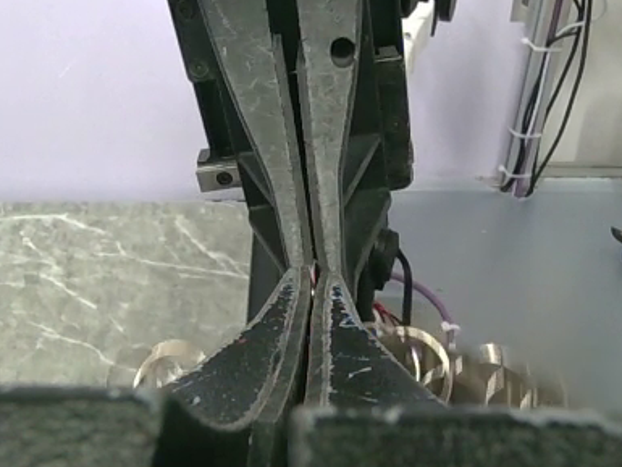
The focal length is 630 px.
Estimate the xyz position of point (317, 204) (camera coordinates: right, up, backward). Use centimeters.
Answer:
(0.2, 0.8, -16.8)

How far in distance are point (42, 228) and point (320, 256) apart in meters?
0.611

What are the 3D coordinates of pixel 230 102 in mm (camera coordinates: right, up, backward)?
(-25, 42, -201)

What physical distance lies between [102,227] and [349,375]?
2.173 ft

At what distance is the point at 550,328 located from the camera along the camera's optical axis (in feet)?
1.875

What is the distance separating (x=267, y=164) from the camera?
172 mm

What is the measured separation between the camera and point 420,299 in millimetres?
603

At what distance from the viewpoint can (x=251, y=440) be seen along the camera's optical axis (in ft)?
0.167

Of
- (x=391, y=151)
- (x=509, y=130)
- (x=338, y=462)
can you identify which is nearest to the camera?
(x=338, y=462)

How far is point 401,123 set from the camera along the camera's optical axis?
21.5cm

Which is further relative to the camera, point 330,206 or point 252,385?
point 330,206

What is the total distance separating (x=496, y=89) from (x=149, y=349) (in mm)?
507

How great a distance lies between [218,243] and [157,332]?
0.143m

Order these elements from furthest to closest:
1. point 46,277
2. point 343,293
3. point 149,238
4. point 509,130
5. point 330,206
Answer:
point 509,130 > point 149,238 > point 46,277 > point 330,206 > point 343,293

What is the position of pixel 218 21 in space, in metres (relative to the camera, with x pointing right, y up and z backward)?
(-0.026, 0.059, -0.176)

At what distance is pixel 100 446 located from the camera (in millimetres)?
34

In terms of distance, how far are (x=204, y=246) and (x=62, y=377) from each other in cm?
20.8

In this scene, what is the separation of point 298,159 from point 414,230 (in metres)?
0.547

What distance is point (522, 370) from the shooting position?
1.732 ft

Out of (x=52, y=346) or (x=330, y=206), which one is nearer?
(x=330, y=206)

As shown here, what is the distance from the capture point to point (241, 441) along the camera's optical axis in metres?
0.047

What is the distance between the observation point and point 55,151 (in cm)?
77.0
